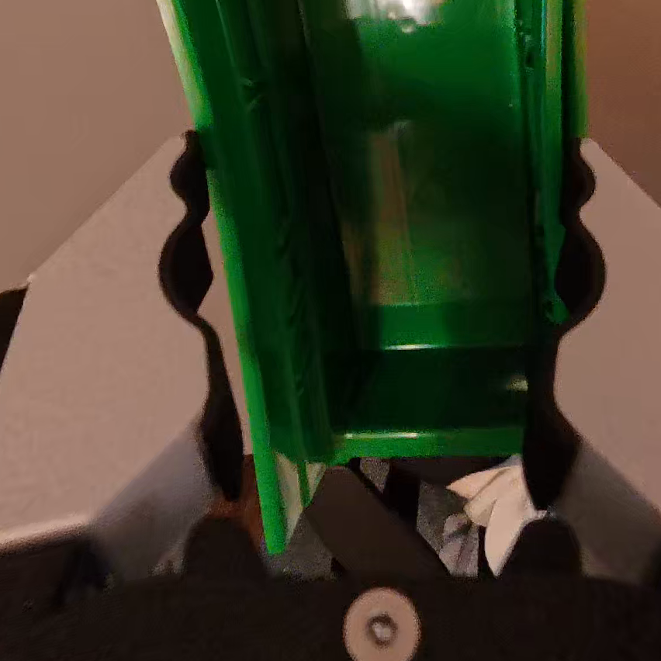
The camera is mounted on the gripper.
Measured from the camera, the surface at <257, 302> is 17.2 centimeters away.
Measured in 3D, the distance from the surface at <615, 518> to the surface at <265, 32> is 15.4 centimeters.
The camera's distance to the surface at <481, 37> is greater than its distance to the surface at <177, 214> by 7.5 centimeters.
